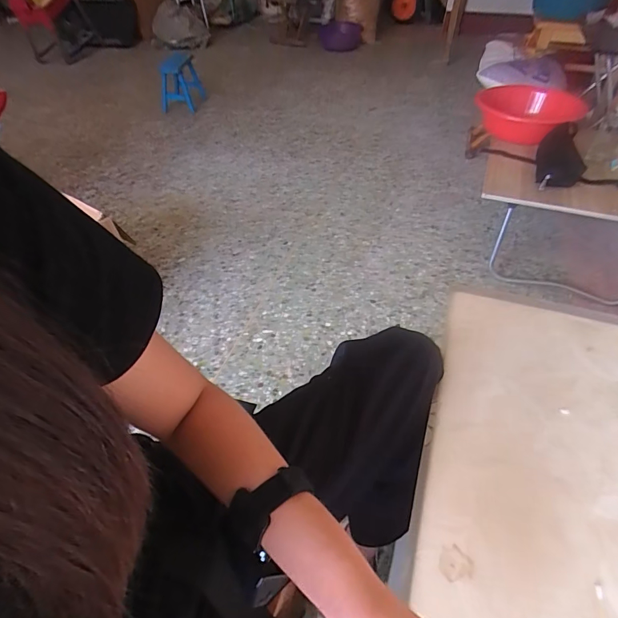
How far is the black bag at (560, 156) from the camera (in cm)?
118.9
